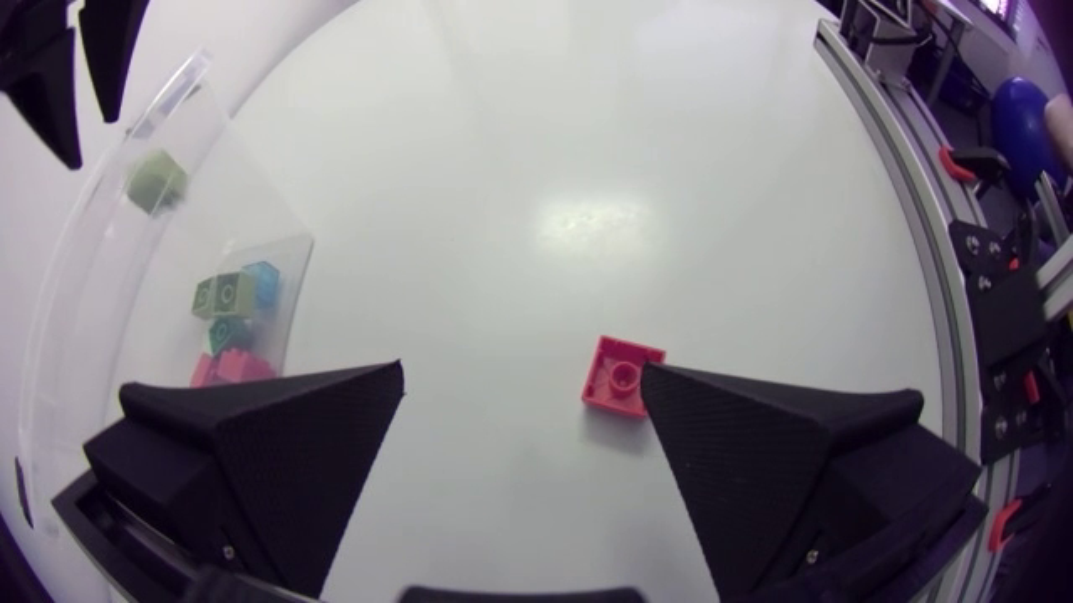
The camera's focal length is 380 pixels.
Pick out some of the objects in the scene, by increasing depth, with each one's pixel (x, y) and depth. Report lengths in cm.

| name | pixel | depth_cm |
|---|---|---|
| red toy block | [205, 371] | 15.3 |
| green toy block | [205, 292] | 16.0 |
| red toy block | [612, 381] | 16.3 |
| green toy block | [223, 334] | 17.3 |
| red toy block | [237, 365] | 18.1 |
| green toy block | [233, 293] | 18.5 |
| teal toy block | [267, 277] | 21.9 |

